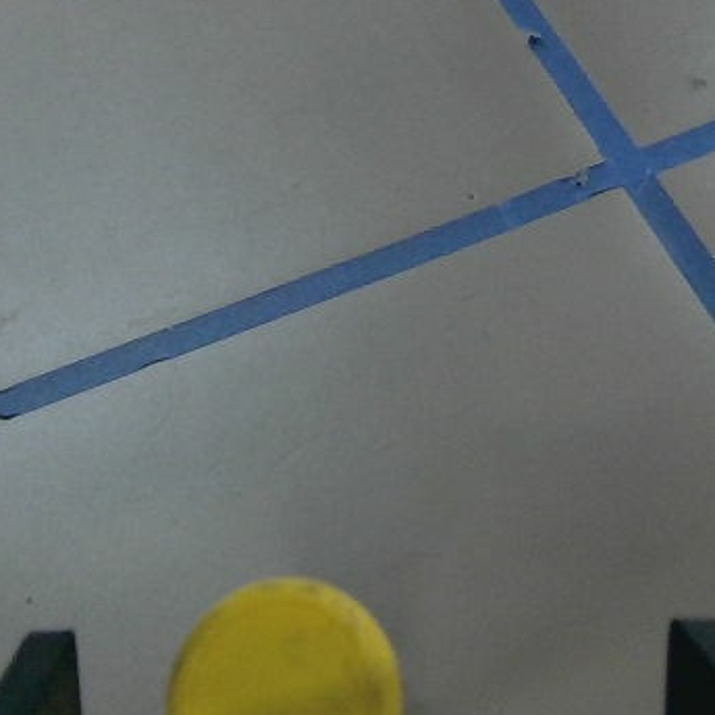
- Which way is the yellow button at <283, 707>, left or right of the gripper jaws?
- I'd say left.
